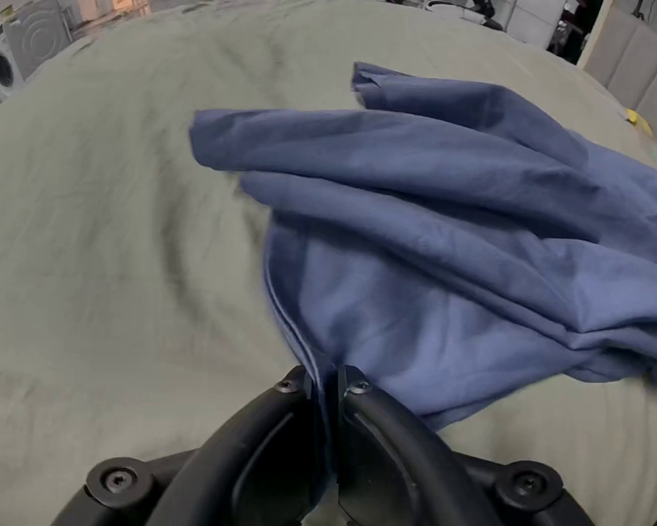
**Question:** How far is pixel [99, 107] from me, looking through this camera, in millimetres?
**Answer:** 207 millimetres

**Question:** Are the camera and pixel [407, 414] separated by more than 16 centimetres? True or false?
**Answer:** False

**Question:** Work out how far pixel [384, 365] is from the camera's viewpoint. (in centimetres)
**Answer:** 11.3 centimetres

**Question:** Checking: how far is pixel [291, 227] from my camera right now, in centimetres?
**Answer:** 14.2 centimetres

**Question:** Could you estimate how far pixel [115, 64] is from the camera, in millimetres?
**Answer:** 274 millimetres

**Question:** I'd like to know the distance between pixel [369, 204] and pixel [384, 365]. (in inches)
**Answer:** 2.9 inches

